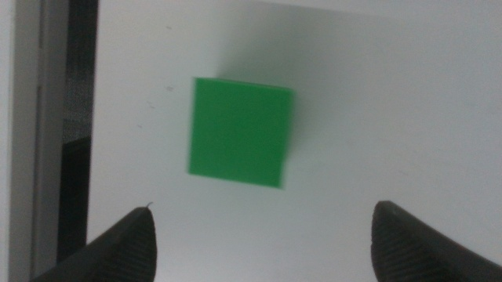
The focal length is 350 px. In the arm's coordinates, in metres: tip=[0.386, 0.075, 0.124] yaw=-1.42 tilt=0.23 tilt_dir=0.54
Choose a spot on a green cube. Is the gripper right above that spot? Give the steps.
Green cube: at (241, 131)
Going straight down, the gripper lands at: (272, 174)
Gap right in the image ≈ -0.016 m
Gap up in the image ≈ 0.024 m
Image right, in the arm's axes = (cos(yaw), sin(yaw)) = (cos(-1.42), sin(-1.42)) = (0.150, -0.989)
Image up, in the arm's axes = (-sin(yaw), cos(yaw)) = (0.989, 0.150)
Move = gap right × image right + gap up × image up = -0.016 × (0.150, -0.989) + 0.024 × (0.989, 0.150) = (0.021, 0.019) m
New position = tip + move = (0.386, 0.075) + (0.021, 0.019) = (0.407, 0.094) m
Distance to move = √(0.021² + 0.019²) = 0.028 m
Lined up (within 0.02 m)? 0.028 ≥ 0.02, so no
